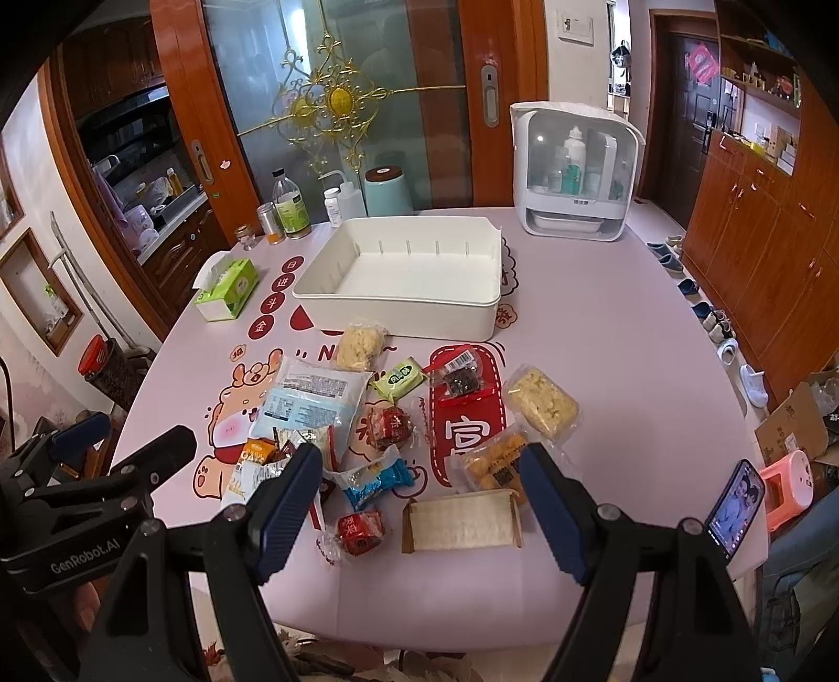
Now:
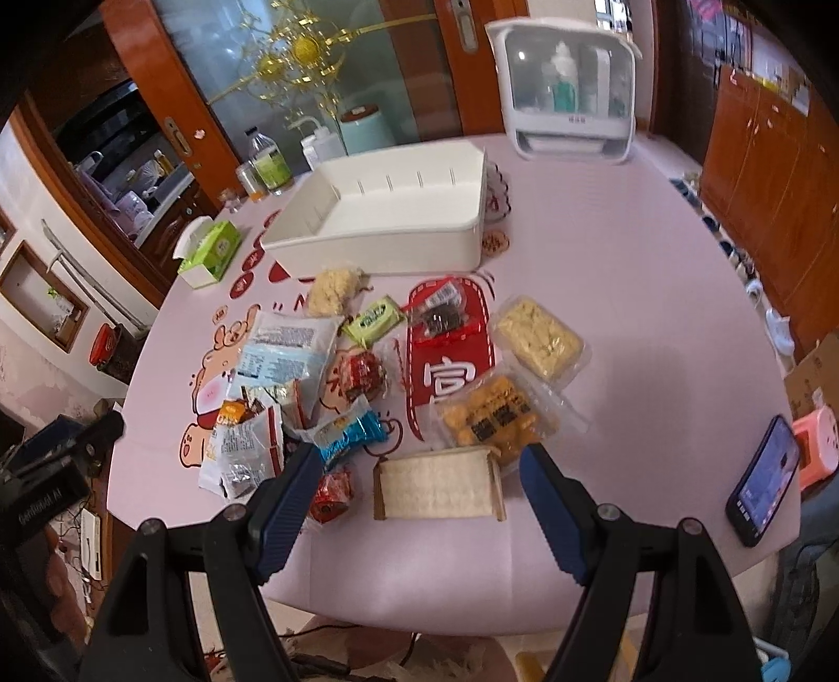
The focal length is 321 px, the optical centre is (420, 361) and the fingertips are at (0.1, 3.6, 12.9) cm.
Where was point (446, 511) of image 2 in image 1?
[473, 543]
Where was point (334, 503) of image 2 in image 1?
[370, 538]
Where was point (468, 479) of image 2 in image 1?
[492, 516]
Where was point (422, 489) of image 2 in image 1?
[452, 526]
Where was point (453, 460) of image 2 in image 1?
[479, 501]
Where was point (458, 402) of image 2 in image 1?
[480, 454]
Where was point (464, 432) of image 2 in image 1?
[486, 478]
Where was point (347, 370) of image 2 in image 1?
[380, 422]
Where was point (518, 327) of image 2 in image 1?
[528, 393]
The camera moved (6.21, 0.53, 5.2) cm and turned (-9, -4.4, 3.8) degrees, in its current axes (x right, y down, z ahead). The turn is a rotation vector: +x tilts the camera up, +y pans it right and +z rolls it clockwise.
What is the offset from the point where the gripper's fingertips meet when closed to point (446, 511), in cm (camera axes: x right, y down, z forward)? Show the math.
In image 1: (473, 543)
Lens distortion: too large to triangulate
Depth by eye: about 23.8 cm
Right of the camera: about 2.1 cm
Down from the camera: about 12.1 cm
From the fingertips = (right, down, depth) - fingertips = (2.1, 12.1, 23.8) - (0.1, 3.6, 12.9) = (2.0, 8.5, 10.9) cm
Would closing now pinch that exact spot? no
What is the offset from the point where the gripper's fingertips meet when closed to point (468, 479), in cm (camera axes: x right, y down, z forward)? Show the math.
In image 1: (492, 516)
Lens distortion: too large to triangulate
Depth by eye: about 23.6 cm
Right of the camera: about 3.7 cm
Down from the camera: about 9.2 cm
From the fingertips = (right, down, depth) - fingertips = (3.7, 9.2, 23.6) - (0.1, 3.6, 12.9) = (3.6, 5.6, 10.7) cm
Would closing now pinch that exact spot? no
